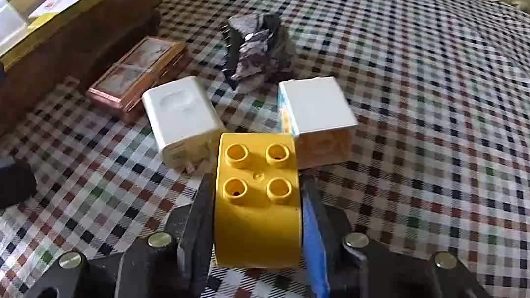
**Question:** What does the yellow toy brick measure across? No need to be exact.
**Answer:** approx. 30 millimeters

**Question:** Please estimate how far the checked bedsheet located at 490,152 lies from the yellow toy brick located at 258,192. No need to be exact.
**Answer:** approx. 167 millimeters

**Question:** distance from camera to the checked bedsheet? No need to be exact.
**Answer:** approx. 157 millimeters

